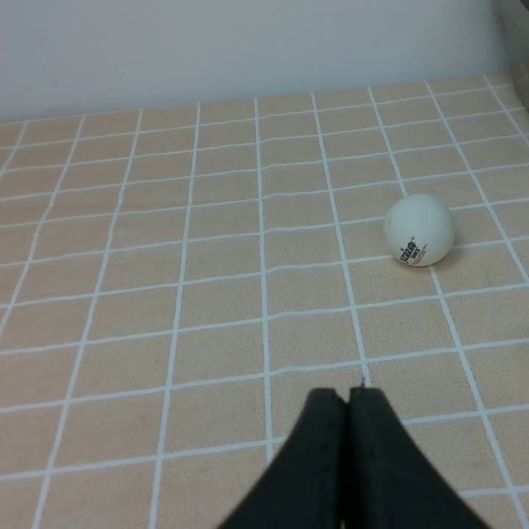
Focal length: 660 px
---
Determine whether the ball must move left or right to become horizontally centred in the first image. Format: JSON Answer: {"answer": "left"}
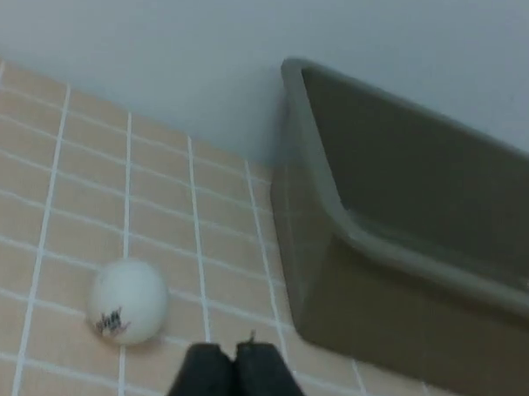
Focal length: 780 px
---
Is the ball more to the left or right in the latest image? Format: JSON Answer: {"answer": "left"}
